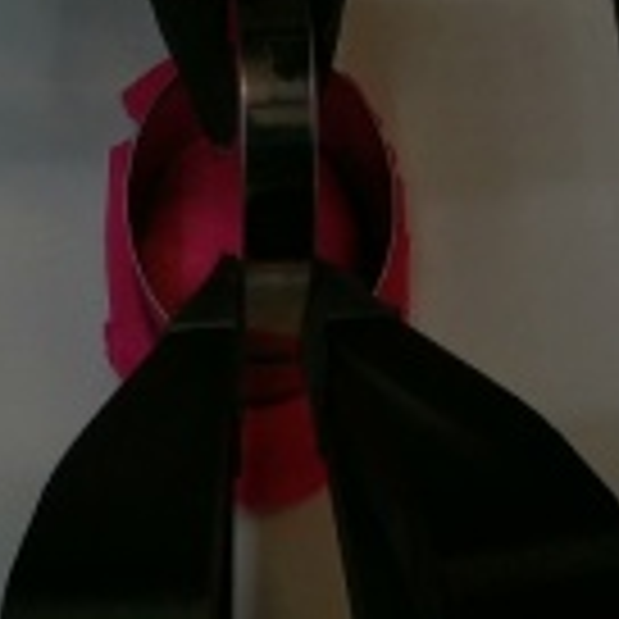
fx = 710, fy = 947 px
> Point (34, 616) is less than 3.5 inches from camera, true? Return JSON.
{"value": true}
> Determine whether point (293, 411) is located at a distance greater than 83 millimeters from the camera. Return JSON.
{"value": true}
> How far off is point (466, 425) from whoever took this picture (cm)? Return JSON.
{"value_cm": 9.5}
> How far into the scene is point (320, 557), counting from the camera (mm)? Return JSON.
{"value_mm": 137}
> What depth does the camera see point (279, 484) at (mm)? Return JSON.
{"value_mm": 132}
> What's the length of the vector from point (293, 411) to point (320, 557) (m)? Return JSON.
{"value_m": 0.023}
